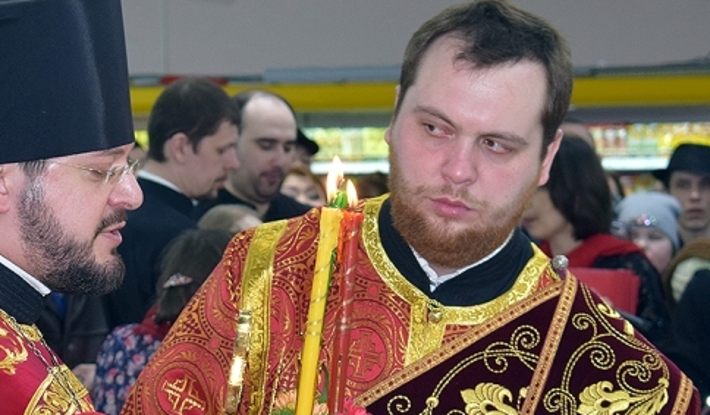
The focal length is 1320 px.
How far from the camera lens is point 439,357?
220 cm

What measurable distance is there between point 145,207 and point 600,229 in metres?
1.50

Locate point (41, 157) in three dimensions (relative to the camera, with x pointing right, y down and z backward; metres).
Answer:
(-0.45, -0.07, -1.89)

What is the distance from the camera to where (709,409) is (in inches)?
154

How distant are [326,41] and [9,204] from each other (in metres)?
10.6

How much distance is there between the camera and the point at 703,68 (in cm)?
922

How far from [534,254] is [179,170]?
2.55 metres

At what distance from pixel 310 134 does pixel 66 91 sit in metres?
7.81

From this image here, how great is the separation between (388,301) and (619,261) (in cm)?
221

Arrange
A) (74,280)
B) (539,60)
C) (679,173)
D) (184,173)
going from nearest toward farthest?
(74,280) → (539,60) → (184,173) → (679,173)

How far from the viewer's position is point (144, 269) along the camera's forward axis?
4.13m

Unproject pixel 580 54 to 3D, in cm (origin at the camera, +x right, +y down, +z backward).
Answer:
(206, -140, -1221)

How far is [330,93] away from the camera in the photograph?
9.26 metres

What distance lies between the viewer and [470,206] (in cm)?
219

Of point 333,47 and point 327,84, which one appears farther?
point 333,47

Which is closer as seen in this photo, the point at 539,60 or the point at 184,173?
the point at 539,60

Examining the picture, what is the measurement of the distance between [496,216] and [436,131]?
0.17 m

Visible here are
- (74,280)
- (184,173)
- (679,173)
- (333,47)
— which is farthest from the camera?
(333,47)

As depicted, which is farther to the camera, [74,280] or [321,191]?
[321,191]

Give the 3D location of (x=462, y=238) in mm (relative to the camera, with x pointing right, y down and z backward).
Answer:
(178, 51, -2206)

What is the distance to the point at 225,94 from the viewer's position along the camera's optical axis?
4.87 m

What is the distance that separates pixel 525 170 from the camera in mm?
2251

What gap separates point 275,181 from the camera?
208 inches
